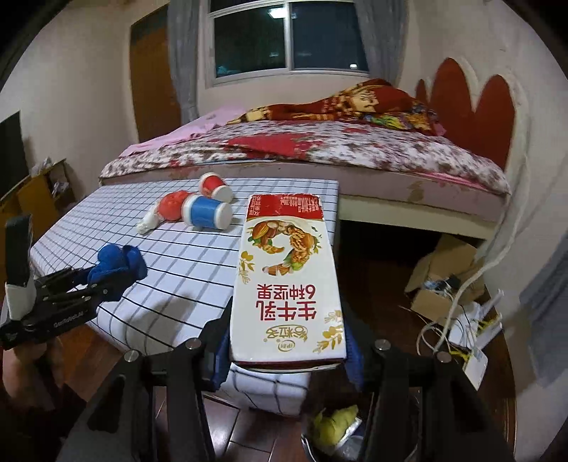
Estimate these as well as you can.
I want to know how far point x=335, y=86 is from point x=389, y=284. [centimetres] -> 177.0
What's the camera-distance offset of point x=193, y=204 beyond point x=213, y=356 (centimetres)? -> 32.5
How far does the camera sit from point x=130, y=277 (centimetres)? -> 19.5
